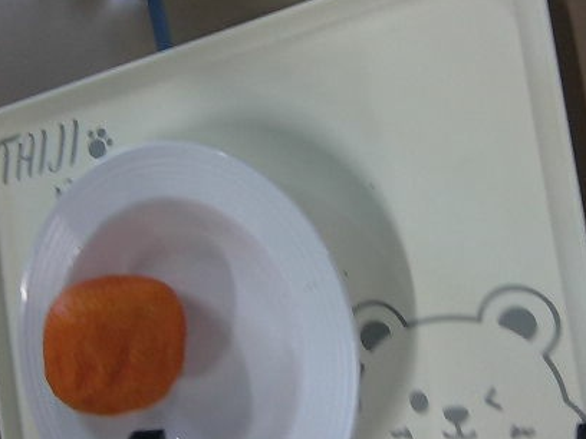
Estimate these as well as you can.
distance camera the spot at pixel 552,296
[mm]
Roughly 289 millimetres.

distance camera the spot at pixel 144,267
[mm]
Roughly 406 millimetres.

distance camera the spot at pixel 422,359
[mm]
Roughly 320 millimetres.

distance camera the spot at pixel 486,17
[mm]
Roughly 297 millimetres.

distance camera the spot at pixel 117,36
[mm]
Roughly 410 millimetres.

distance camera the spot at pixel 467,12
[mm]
Roughly 301 millimetres.

